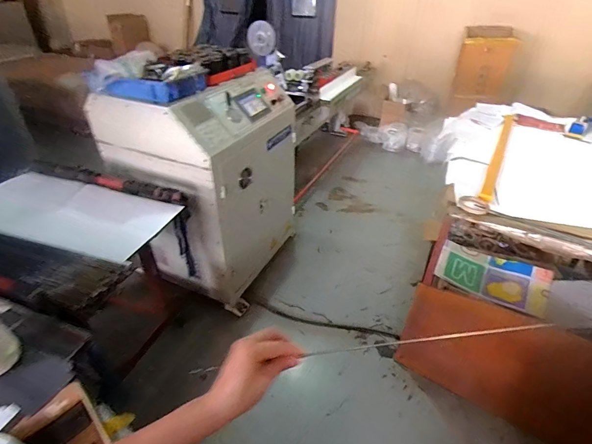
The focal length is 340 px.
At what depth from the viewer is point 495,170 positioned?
1.286m

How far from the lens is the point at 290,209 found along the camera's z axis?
2199 millimetres

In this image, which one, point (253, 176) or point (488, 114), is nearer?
point (253, 176)

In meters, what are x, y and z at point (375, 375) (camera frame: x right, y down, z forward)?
(0.384, 0.745, 1.642)

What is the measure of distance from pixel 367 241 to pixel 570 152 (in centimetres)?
126.0

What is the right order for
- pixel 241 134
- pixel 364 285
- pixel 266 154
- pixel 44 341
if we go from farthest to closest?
pixel 364 285 → pixel 266 154 → pixel 241 134 → pixel 44 341

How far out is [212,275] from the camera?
1.700m

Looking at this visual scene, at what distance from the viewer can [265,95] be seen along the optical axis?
164.4 centimetres

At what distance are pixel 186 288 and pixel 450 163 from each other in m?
1.365

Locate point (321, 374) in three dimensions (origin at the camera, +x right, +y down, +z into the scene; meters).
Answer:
(0.122, 0.741, 1.642)

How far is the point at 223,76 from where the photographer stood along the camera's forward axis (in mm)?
1534

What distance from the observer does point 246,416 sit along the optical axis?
1442mm

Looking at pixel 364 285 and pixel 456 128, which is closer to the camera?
pixel 456 128

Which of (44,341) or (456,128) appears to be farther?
(456,128)

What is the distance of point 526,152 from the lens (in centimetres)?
158.9

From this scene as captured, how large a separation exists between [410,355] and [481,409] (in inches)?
14.51

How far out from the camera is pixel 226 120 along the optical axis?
1.406 metres

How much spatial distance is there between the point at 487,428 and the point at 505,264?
2.376 feet

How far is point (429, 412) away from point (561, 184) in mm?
1109

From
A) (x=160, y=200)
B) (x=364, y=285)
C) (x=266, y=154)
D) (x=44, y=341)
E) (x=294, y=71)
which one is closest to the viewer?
(x=44, y=341)

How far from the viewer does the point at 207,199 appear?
1.402 m

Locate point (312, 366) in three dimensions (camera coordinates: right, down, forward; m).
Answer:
(0.083, 0.706, 1.657)

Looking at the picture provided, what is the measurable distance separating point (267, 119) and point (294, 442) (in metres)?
1.441
